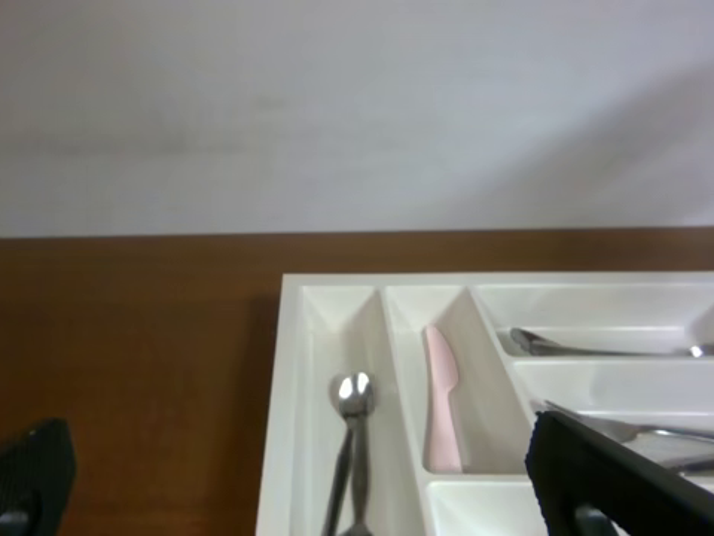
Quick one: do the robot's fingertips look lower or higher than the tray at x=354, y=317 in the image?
In the image, the robot's fingertips appear lower than the tray at x=354, y=317.

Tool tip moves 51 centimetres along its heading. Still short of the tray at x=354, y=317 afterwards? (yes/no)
No.

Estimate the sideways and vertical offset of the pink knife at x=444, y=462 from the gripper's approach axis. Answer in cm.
To line the gripper up with the pink knife at x=444, y=462 in its own frame, it should move 9.7 centimetres to the right and 19.5 centimetres down.

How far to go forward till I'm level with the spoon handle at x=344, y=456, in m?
Close to 0.183 metres.

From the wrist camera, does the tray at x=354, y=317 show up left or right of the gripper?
It's right for the tray at x=354, y=317.

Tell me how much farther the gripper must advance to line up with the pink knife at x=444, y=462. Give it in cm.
17.0 centimetres from the fingertips.

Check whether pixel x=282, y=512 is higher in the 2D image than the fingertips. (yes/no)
No.

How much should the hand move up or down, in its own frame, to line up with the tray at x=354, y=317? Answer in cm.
The TCP, moving up or down in the gripper's frame to center on the tray at x=354, y=317, needs to go 17.2 centimetres down.

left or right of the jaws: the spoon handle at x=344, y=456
I'm going with right.

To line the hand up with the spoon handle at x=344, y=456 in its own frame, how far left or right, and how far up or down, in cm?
Move the gripper 2.9 centimetres to the right and 20.2 centimetres down.

